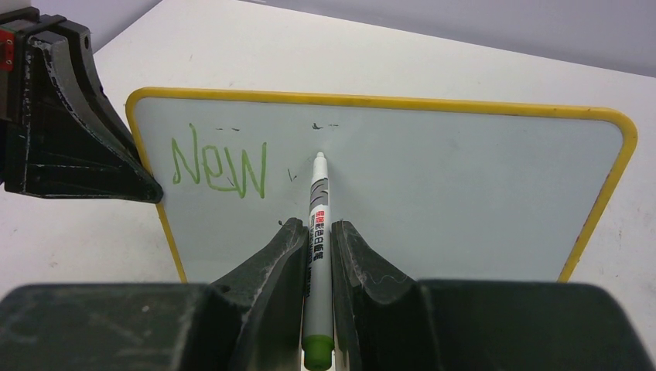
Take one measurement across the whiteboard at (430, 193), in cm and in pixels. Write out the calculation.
True size ~ 29.4 cm
Opposite edges: (161, 184), (607, 200)
Size in the image = sqrt((607 - 161)**2 + (200 - 184)**2) = 446 px
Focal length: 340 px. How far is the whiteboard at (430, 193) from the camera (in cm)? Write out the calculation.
Distance from the camera = focal length * true size / size in the image = 340 * 29.4 / 446 = 22.4 cm
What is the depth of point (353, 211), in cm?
23.4
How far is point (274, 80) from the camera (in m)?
0.533
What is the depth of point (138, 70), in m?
0.578
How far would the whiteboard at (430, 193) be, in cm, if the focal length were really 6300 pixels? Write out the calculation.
Distance from the camera = focal length * true size / size in the image = 6300 * 29.4 / 446 = 415.3 cm
